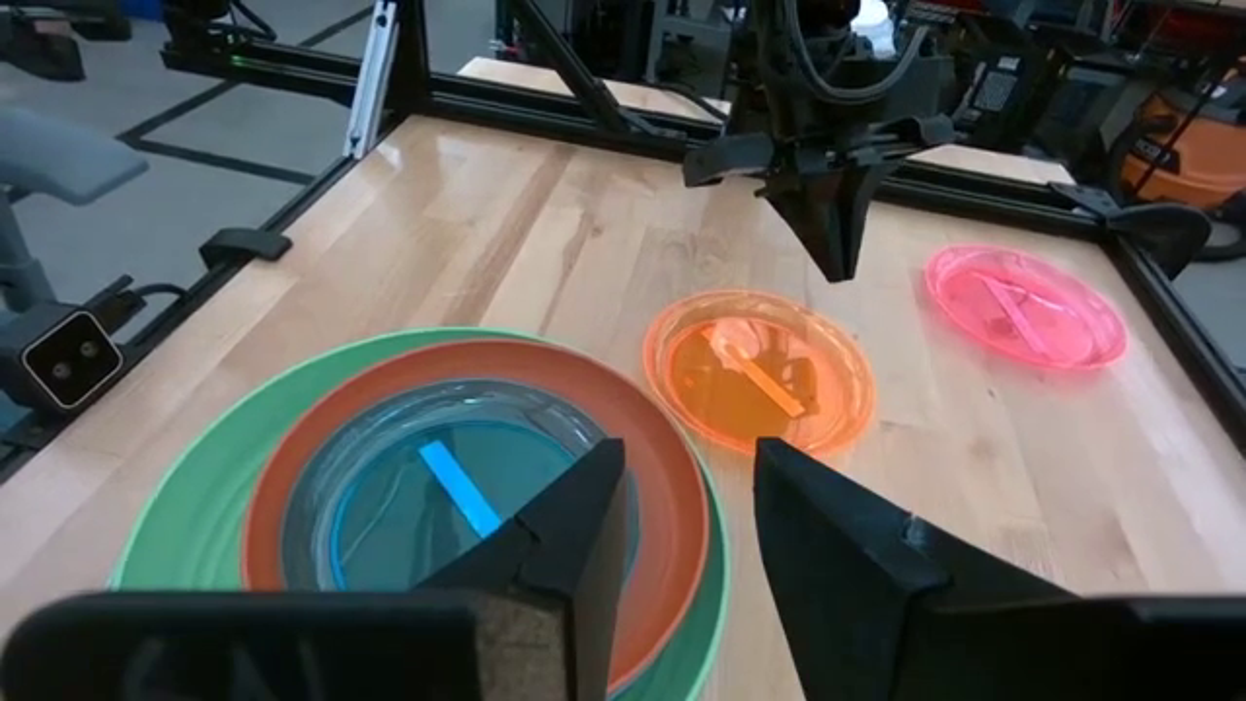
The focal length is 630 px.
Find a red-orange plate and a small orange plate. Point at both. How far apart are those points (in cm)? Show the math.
Red-orange plate: pixel (542, 367), depth ≈ 34.3 cm
Small orange plate: pixel (760, 372), depth ≈ 43.6 cm
Difference in the image plane ≈ 13.8 cm
Depth difference = 43.6 − 34.3 = 9.3 cm
Distance = √(difference in the image plane² + depth difference²) = √(13.8² + 9.3²) = 16.6 cm
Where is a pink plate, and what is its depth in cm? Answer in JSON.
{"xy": [1015, 300], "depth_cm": 53.5}
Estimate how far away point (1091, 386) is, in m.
0.468
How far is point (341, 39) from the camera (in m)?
3.040
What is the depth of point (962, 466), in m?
0.396
